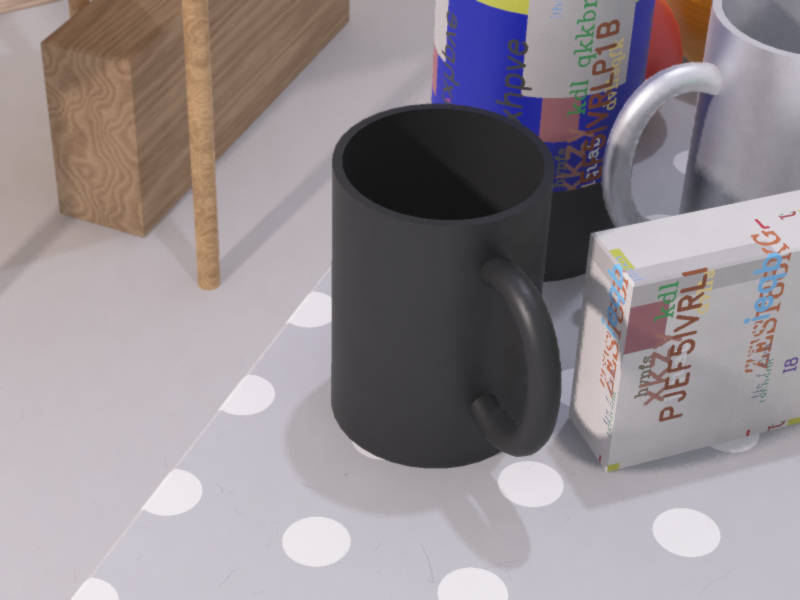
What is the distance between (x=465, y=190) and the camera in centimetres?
55.0

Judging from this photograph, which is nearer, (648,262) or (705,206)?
(648,262)

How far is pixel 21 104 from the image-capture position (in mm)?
2390

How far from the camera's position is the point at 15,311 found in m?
2.022

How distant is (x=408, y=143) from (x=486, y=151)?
0.082 feet

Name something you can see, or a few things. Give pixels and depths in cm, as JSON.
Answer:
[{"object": "mug", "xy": [442, 287], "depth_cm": 49.6}]

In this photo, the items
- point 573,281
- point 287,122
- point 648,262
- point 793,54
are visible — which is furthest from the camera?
point 287,122

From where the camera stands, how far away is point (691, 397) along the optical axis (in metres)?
0.534

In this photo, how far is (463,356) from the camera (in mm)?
513

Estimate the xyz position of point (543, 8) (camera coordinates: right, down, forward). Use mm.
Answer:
(47, -95, 551)

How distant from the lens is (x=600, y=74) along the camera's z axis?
22.46 inches

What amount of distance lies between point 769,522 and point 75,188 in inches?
67.34

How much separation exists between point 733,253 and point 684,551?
0.092m

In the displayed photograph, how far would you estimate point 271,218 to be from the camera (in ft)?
7.179

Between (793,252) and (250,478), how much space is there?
182 millimetres

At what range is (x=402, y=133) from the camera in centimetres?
53.5

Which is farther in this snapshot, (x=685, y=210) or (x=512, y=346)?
(x=685, y=210)

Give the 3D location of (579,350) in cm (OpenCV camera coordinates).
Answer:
(5.7, 1.6, 54.1)
